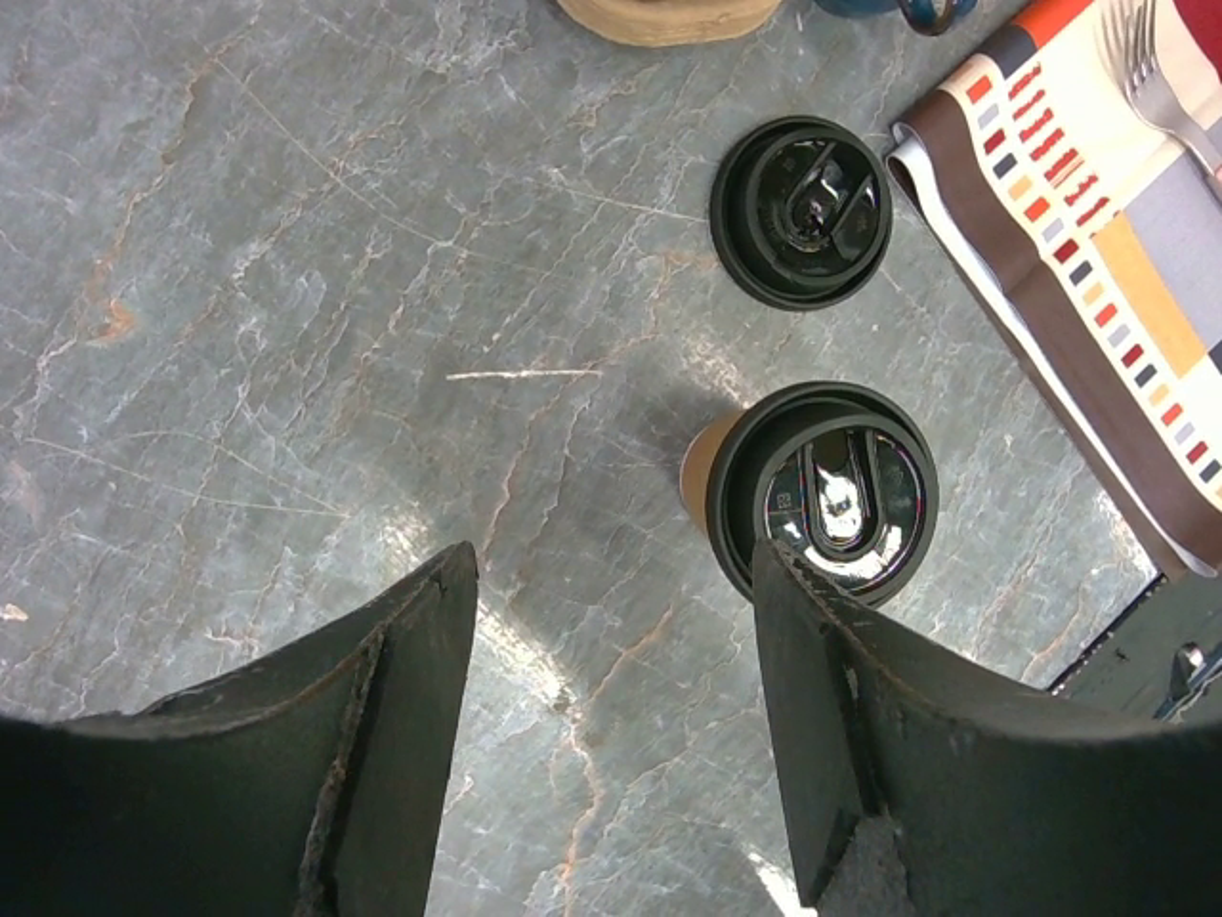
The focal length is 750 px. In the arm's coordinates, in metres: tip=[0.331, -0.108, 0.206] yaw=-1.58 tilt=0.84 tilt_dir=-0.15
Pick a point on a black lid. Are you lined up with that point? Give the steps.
Black lid: pixel (799, 209)
Going straight down, the gripper lands at: (550, 479)
Error right in the picture ≈ 0.113 m
Error up in the picture ≈ 0.122 m
Picture right, in the arm's axes = (cos(yaw), sin(yaw)) = (cos(-1.58), sin(-1.58)) = (-0.009, -1.000)
Picture up, in the arm's axes = (-sin(yaw), cos(yaw)) = (1.000, -0.009)
Move = error right × picture right + error up × picture up = 0.113 × (-0.009, -1.000) + 0.122 × (1.000, -0.009) = (0.121, -0.114) m
Target = tip + move = (0.331, -0.108) + (0.121, -0.114) = (0.452, -0.222) m
Distance to move = √(0.121² + (-0.114)²) = 0.166 m
Lined up (within 0.02 m)? 0.166 ≥ 0.02, so no
